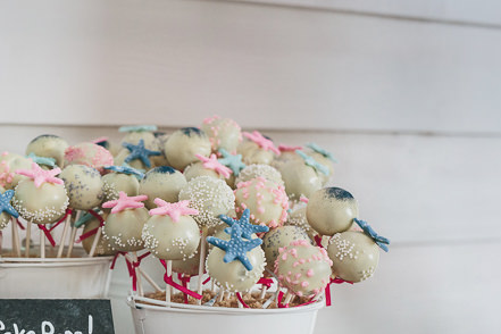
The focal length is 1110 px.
the bucket rim seen at x=18, y=261 observed depth: 92.1 centimetres
pixel x=233, y=19 vs pixel x=173, y=245 closest: pixel x=173, y=245
measured depth of the white chocolate cake pop seen at x=41, y=195: 86.3 centimetres
distance from camera to the white metal bucket seen at x=11, y=277: 92.4 centimetres
camera depth of pixel x=309, y=268: 82.6 centimetres
real distance the white metal bucket seen at x=11, y=277 to the bucket rim seen at x=18, y=261: 1.5 centimetres
